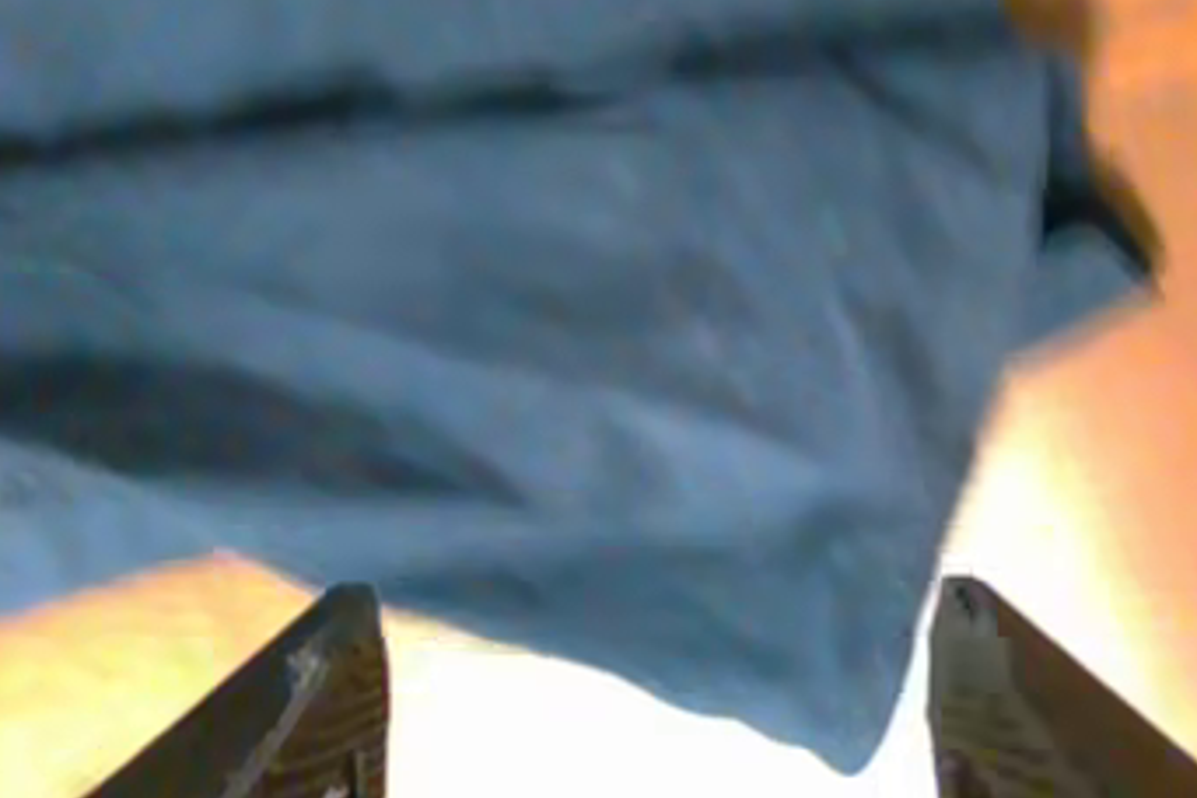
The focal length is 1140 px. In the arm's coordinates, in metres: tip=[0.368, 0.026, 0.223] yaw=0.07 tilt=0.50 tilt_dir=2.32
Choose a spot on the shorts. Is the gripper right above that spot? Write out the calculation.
Shorts: at (418, 260)
Spot straight below the gripper: (925, 346)
Error right in the image ~ -0.155 m
Error up in the image ~ 0.020 m
Image right, in the arm's axes = (cos(yaw), sin(yaw)) = (cos(0.07), sin(0.07)) = (0.998, 0.070)
Image up, in the arm's axes = (-sin(yaw), cos(yaw)) = (-0.070, 0.998)
Move = error right * image right + error up * image up = -0.155 * (0.998, 0.070) + 0.020 * (-0.070, 0.998) = (-0.156, 0.009) m
New position = tip + move = (0.368, 0.026) + (-0.156, 0.009) = (0.212, 0.035) m
Distance to move = sqrt((-0.156)**2 + 0.009**2) = 0.156 m
Lined up (within 0.02 m)? 0.156 >= 0.02, so no
